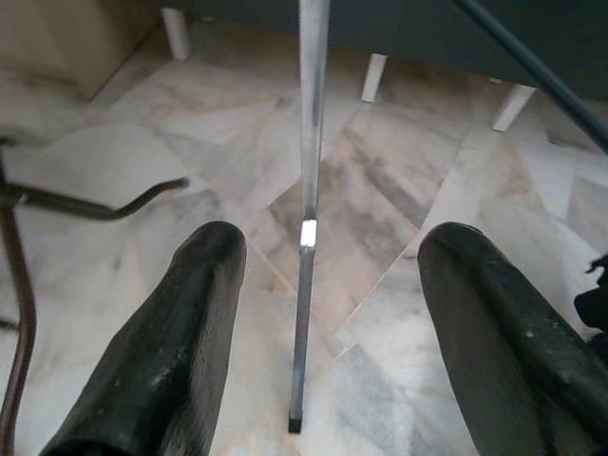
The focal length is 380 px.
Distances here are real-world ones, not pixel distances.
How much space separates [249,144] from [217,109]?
152 mm

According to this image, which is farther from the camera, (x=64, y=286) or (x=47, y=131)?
(x=47, y=131)

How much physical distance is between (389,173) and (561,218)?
1.466ft

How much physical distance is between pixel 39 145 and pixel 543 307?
43.24 inches

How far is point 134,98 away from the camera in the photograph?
1.022m

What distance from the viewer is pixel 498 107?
45.45 inches

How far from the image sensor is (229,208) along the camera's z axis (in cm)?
87.7

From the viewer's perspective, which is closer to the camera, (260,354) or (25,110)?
(260,354)

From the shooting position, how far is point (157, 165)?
91.5cm

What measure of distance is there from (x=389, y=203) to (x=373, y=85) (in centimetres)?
36.7

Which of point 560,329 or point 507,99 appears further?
point 507,99

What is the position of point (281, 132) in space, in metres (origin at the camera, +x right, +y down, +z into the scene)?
(-0.061, -0.265, 1.014)

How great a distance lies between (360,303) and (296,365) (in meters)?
0.240

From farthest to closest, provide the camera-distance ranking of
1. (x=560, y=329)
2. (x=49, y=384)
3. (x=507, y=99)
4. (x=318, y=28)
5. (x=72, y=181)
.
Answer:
(x=507, y=99)
(x=72, y=181)
(x=49, y=384)
(x=318, y=28)
(x=560, y=329)

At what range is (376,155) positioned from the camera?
1.005 m

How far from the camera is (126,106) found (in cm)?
100.2

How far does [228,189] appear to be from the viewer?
903 millimetres

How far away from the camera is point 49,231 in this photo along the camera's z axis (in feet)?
2.669

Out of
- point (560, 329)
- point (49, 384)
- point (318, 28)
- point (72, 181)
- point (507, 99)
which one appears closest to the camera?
point (560, 329)

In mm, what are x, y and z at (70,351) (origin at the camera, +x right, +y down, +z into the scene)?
(-423, 214, 688)

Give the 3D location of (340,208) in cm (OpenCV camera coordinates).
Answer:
(8.5, -5.6, 90.8)

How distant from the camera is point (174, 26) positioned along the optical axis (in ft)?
3.365

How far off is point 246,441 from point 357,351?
25.2 cm
